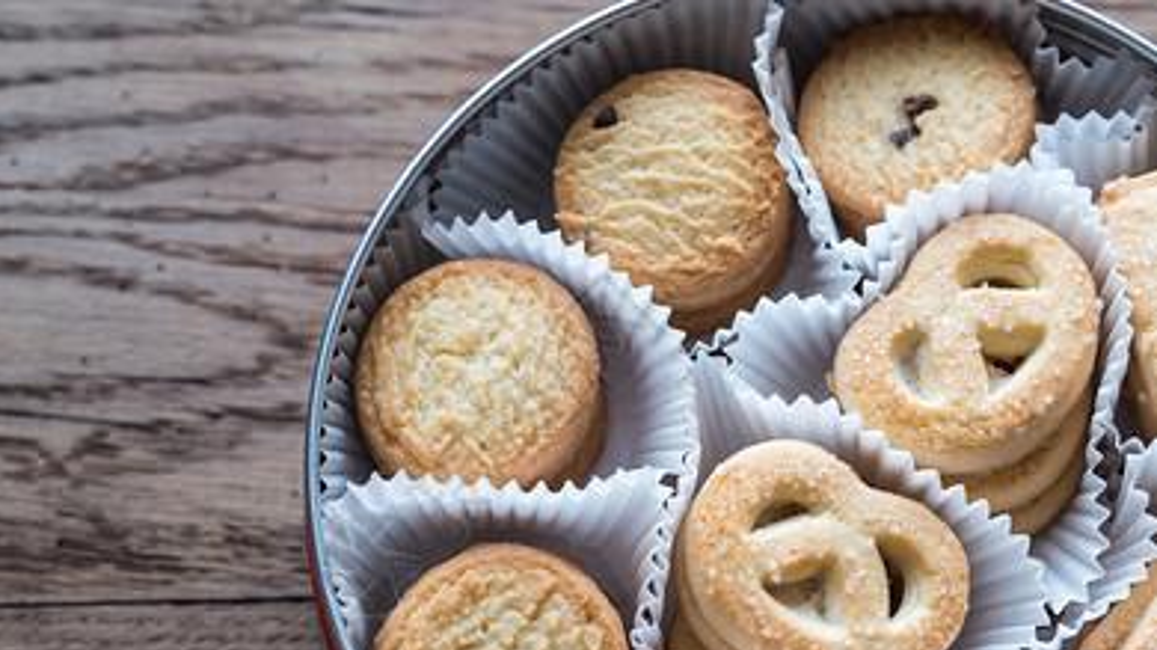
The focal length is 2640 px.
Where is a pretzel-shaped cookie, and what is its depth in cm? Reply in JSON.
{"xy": [817, 571], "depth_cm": 45.9}
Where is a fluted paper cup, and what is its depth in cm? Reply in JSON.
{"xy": [603, 304], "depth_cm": 49.5}
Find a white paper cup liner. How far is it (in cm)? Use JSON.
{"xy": [888, 253], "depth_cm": 48.6}
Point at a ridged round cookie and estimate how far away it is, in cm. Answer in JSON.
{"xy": [680, 191], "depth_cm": 49.7}
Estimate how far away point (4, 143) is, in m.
0.567
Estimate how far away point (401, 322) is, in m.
0.487
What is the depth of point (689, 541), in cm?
46.1
